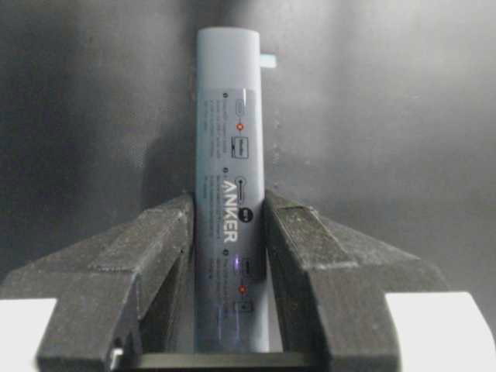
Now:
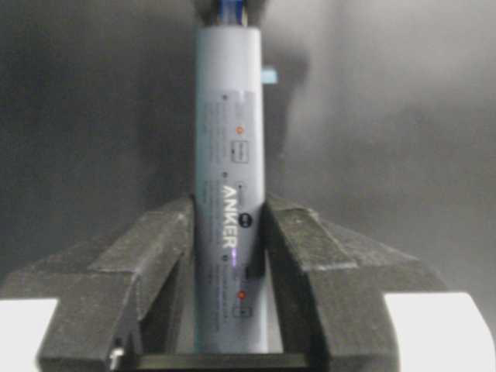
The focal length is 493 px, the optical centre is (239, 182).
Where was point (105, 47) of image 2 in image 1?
out of view
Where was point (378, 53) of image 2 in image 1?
[378, 15]
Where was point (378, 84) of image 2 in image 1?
[377, 46]
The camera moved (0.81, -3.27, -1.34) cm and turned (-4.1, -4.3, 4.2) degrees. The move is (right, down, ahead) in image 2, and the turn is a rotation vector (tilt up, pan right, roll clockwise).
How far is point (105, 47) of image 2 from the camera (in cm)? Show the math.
Same point in image 1: out of view, so can't triangulate
Estimated depth ≈ 20.0 cm
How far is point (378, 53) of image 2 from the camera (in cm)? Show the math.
Same point in image 1: (378, 15)
Lens distortion: small
Without the rotation = (378, 15) rotated by (4.1, 4.3, -4.2) degrees = (409, -42)
Parallax in y = -42 - 53 = -95 px
Pixels from centre = -42 - 182 = -224 px
Depth = (focal length · move down - pixels from centre · move ahead) / parallax = (493 · (-3.27) - (-224) · (-1.34)) / (-95) = (-1612.11 - 300.16) / (-95) = -1912.27 / (-95) = 20.1 cm
